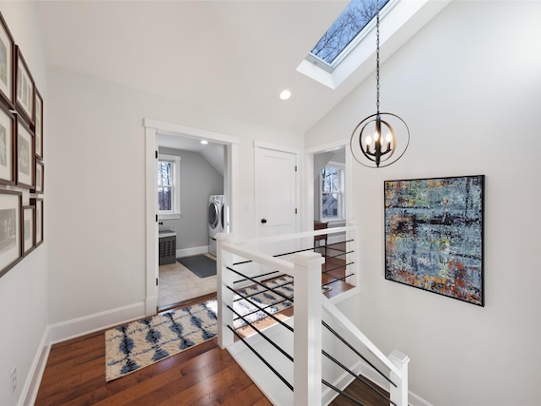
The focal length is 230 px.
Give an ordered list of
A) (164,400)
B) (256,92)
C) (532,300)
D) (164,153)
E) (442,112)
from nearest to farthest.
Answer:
1. (164,400)
2. (532,300)
3. (442,112)
4. (256,92)
5. (164,153)

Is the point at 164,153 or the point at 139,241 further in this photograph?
the point at 164,153

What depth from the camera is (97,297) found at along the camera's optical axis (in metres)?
2.29

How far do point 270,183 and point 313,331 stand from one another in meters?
2.59

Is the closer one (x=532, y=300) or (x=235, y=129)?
(x=532, y=300)

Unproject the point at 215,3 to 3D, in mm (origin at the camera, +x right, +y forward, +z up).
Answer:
(-460, 1999, 1698)

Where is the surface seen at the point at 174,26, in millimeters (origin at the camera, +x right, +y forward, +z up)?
(-827, 2066, 1540)

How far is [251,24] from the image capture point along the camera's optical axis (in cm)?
220

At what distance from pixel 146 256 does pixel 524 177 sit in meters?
3.69

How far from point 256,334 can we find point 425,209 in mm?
2166

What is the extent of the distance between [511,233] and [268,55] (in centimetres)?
295

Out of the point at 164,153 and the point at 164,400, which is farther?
the point at 164,153

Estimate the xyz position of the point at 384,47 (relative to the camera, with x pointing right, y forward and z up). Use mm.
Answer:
(1357, 2667, 1843)

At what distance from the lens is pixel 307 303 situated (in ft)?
3.76

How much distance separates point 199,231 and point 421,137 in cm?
471

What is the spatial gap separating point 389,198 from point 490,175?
0.95 metres

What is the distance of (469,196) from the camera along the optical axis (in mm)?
2186

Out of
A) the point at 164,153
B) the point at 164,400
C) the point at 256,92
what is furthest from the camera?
the point at 164,153

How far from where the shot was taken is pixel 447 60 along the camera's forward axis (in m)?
2.38

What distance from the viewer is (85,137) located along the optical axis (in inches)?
87.9

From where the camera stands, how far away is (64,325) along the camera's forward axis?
2144 millimetres

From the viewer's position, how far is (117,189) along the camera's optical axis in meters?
2.38

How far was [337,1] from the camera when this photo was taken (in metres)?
2.08
